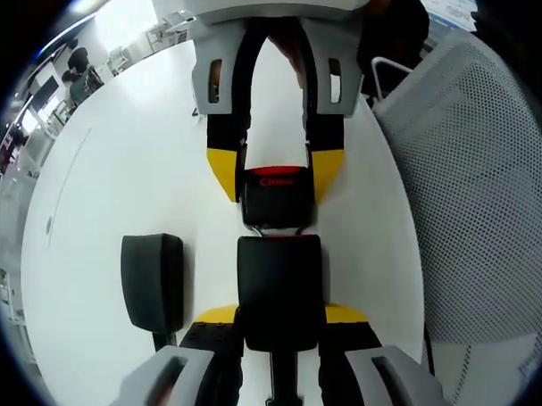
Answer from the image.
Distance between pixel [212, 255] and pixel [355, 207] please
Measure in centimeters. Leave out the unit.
12.1
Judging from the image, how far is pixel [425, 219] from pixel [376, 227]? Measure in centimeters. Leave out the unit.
7.0
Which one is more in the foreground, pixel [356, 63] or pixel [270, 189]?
pixel [356, 63]
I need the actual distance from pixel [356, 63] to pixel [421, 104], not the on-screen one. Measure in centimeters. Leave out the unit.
12.8
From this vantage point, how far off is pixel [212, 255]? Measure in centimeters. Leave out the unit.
13.6
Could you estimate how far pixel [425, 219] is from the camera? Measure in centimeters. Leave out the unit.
14.3
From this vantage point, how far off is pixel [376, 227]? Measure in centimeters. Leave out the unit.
13.6
